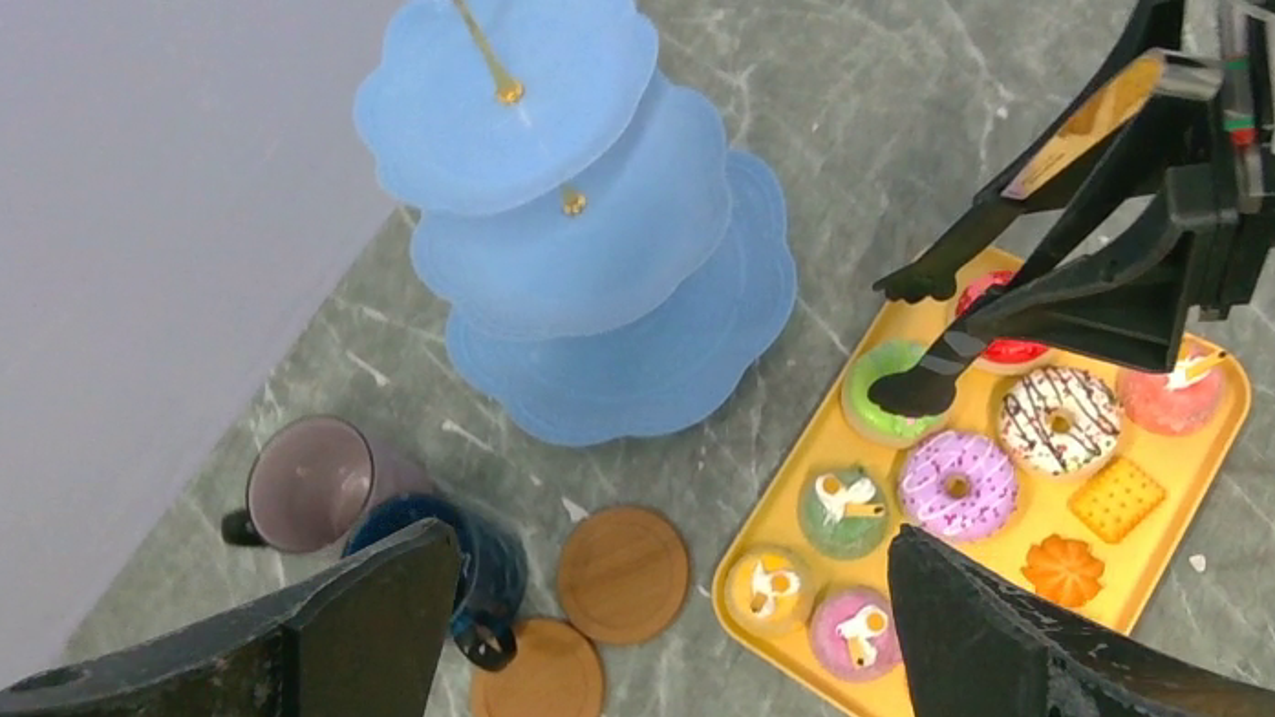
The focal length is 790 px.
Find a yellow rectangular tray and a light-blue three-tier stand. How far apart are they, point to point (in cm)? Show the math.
Yellow rectangular tray: at (1230, 414), depth ≈ 47.3 cm
Light-blue three-tier stand: at (604, 240), depth ≈ 48.1 cm
Difference across the image ≈ 39.3 cm
Depth difference = 48.1 - 47.3 = 0.8 cm
Straight-line distance = √(difference across the image² + depth difference²) = √(39.3² + 0.8²) = 39.3 cm
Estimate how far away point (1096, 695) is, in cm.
7.2
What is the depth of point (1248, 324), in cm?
49.2
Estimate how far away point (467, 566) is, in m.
0.486
